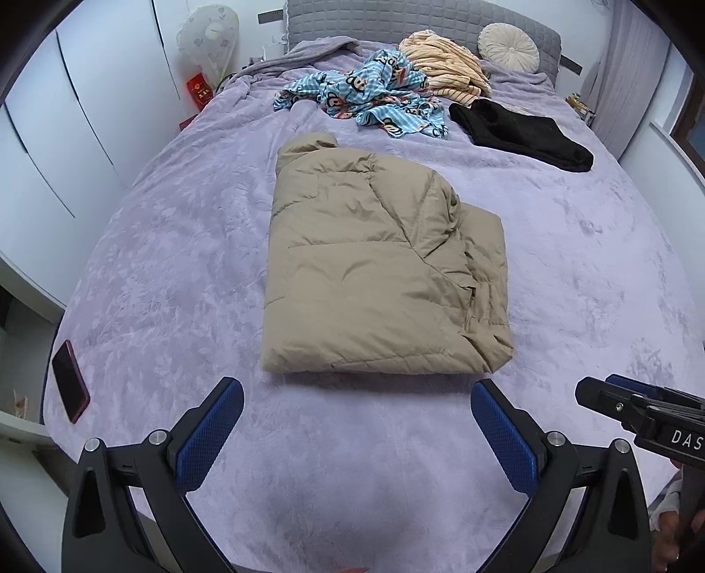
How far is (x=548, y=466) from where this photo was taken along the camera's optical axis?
51 millimetres

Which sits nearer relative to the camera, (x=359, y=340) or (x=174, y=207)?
(x=359, y=340)

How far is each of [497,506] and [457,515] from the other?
4.9 centimetres

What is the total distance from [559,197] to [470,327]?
1.620 ft

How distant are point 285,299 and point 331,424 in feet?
0.473

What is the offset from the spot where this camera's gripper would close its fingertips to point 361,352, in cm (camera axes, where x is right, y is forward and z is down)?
(0.7, 12.3, 1.4)

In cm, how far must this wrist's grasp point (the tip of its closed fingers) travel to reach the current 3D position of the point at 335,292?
14.9

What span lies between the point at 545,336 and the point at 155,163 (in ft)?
3.052

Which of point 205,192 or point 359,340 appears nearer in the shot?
point 359,340

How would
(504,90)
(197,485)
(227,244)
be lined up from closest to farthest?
1. (197,485)
2. (227,244)
3. (504,90)

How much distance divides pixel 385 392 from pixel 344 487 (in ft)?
0.391

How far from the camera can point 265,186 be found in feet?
1.526

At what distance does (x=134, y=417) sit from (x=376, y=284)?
37.4 centimetres

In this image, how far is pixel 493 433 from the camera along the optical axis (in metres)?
0.083

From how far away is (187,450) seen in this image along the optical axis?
0.061 metres

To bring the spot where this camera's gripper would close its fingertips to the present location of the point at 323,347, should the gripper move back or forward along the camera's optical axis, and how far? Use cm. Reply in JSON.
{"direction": "forward", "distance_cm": 12.3}

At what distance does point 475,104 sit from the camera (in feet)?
1.920

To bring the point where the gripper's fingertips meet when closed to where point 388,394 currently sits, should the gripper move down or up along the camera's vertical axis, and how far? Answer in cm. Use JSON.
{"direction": "down", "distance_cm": 7.1}

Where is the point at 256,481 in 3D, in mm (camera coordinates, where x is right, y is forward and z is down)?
(-107, 235, 197)

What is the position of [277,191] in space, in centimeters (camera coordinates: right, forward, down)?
(-10.3, 33.4, -14.6)

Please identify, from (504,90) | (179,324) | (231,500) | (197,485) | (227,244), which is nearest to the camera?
(197,485)

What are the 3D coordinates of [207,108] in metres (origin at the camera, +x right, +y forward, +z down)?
(-0.466, 0.607, -0.612)

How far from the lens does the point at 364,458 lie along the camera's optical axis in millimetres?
260

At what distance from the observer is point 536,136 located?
0.570 m

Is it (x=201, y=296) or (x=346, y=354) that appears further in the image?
(x=201, y=296)

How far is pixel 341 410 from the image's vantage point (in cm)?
28.6

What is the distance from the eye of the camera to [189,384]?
0.292m
